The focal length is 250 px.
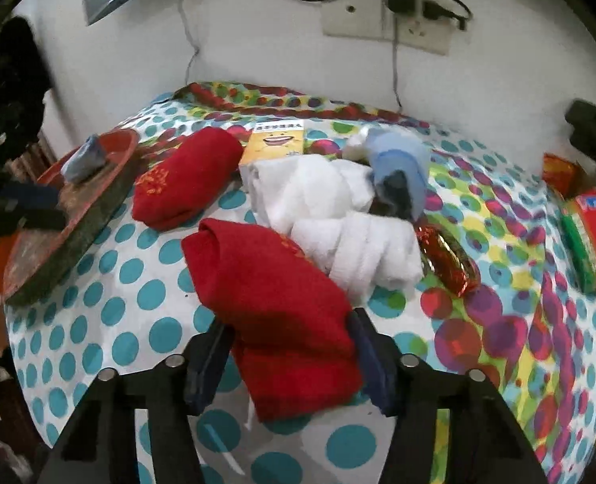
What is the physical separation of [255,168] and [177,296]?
9.4 cm

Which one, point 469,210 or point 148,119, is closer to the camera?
point 469,210

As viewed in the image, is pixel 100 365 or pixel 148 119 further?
pixel 148 119

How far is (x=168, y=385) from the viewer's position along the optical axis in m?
0.058

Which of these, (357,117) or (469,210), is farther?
(357,117)

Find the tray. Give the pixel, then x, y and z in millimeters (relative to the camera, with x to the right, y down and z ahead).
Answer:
[92,227], at (-193, -16, 172)

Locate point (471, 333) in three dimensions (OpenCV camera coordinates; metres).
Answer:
(0.106, 0.054, 0.114)

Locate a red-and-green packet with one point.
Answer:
[588,239]

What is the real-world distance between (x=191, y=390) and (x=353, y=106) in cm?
36.5

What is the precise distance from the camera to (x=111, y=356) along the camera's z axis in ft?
0.372

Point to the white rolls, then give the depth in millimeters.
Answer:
[356, 246], 113 millimeters

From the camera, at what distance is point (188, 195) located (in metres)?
0.167

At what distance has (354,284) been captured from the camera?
0.113 metres

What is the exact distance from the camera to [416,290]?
13.7cm

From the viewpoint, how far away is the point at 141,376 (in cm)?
6.1

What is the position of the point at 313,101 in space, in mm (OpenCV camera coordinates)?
(24, -208, 323)

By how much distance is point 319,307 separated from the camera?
0.091 m

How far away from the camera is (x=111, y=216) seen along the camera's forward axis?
0.650 ft

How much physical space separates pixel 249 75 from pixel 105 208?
1.038 feet

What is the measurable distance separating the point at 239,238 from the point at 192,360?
0.046 meters

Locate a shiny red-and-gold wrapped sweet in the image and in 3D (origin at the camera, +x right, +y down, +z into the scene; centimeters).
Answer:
[447, 258], at (9.3, 0.9, 13.1)
